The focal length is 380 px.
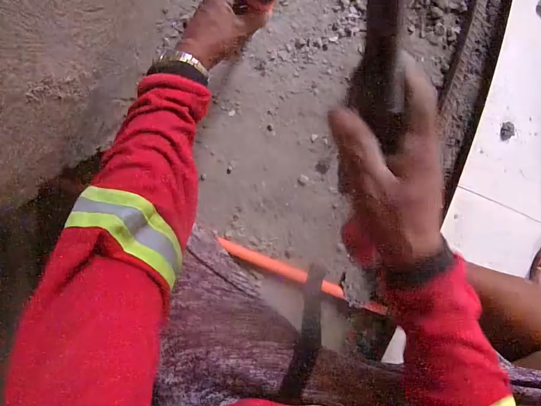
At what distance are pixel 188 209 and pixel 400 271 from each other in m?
0.217

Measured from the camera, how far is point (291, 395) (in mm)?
367

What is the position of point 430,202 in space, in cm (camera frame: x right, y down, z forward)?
(11.0, -0.2, 24.3)

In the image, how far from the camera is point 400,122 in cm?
22.5

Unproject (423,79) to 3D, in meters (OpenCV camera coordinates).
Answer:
(0.096, -0.082, 0.218)

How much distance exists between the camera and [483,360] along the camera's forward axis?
0.252 meters

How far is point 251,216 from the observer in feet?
2.133

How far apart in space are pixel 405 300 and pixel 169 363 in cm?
27.1

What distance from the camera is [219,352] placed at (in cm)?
37.6

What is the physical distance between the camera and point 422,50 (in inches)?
23.65

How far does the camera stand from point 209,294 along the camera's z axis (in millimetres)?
387

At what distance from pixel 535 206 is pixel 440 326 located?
1.854 feet

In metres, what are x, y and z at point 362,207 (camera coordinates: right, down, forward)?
(0.063, 0.003, 0.251)

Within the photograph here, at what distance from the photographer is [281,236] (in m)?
0.663

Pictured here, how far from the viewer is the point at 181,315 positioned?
377mm
